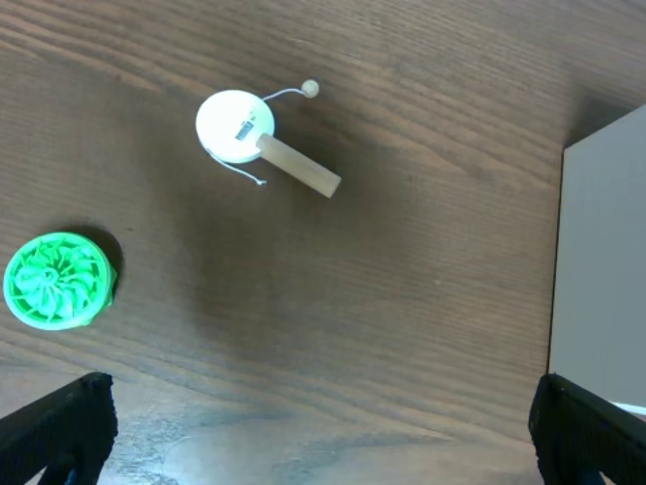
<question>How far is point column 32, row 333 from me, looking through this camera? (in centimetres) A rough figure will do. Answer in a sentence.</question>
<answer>From the viewpoint of this photo, point column 32, row 333 is 24 centimetres away.</answer>
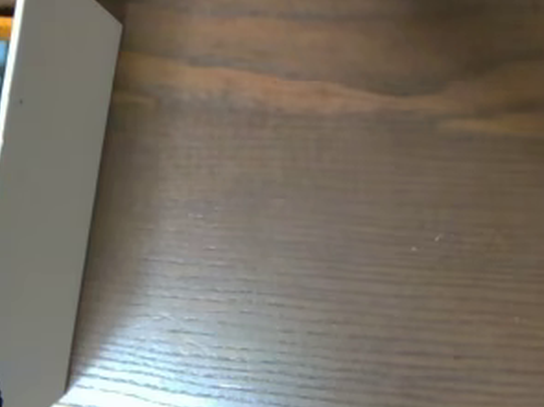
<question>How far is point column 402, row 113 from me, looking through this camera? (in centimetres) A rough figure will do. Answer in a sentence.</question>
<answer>From the viewpoint of this photo, point column 402, row 113 is 29 centimetres away.</answer>
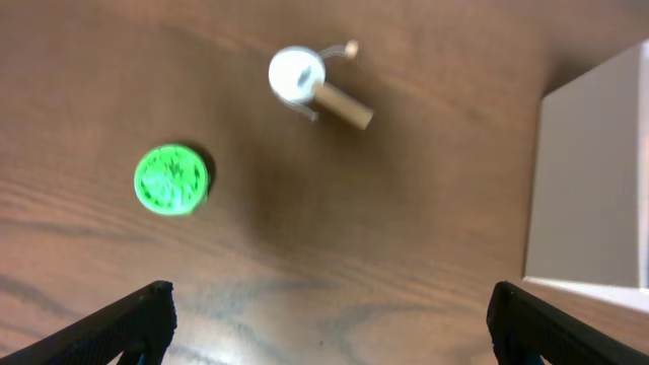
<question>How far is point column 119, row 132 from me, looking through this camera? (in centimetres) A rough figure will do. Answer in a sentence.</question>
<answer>From the viewpoint of this photo, point column 119, row 132 is 27 centimetres away.</answer>
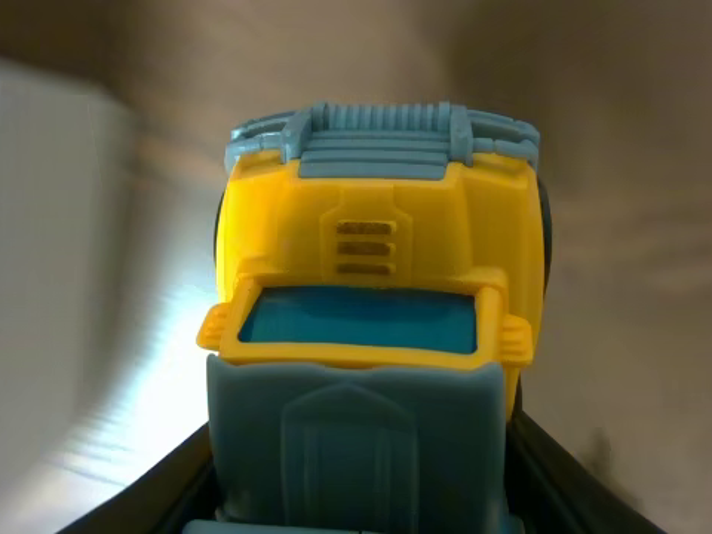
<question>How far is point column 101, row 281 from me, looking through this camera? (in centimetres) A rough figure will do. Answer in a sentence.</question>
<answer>From the viewpoint of this photo, point column 101, row 281 is 25 centimetres away.</answer>
